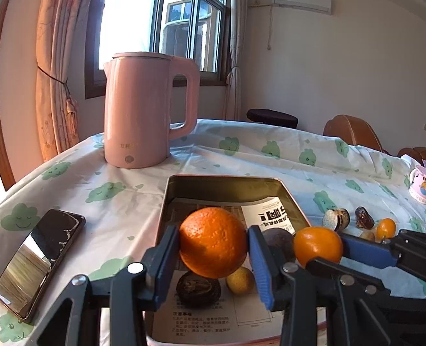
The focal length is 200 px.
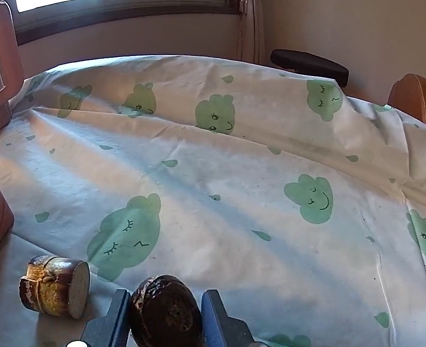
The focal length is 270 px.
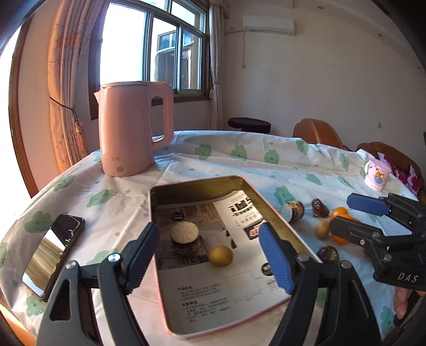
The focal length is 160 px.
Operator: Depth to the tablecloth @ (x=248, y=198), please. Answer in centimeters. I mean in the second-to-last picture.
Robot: 20.2
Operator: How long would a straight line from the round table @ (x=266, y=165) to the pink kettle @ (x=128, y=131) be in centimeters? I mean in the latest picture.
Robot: 34.1
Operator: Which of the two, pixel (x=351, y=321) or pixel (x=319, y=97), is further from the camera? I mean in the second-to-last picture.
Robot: pixel (x=319, y=97)
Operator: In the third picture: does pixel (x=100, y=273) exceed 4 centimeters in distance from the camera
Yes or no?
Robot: yes
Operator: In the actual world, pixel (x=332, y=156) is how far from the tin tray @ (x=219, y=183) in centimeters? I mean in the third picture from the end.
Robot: 33.8
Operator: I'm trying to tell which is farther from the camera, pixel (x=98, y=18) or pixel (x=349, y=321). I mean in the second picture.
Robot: pixel (x=98, y=18)
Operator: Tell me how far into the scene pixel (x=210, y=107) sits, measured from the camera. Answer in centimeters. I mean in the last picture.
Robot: 223.7
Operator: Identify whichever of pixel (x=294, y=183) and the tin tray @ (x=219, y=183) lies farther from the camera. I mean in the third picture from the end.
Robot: pixel (x=294, y=183)
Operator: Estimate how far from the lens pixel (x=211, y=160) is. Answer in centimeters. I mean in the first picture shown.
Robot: 39.5
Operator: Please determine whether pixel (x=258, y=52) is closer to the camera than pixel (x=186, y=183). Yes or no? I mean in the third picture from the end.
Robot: no
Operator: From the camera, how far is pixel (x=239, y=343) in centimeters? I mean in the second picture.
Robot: 7.4
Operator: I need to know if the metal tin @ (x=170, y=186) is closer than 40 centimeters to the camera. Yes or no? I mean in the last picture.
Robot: yes
